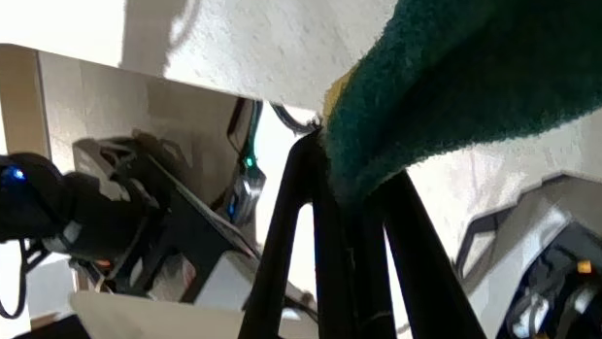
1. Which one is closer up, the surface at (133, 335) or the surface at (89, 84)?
The surface at (133, 335)
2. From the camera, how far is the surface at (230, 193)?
201.5 cm
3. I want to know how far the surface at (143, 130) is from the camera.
250.9 cm
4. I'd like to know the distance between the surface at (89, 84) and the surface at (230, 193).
123.3 cm
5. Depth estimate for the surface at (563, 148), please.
29.2 cm
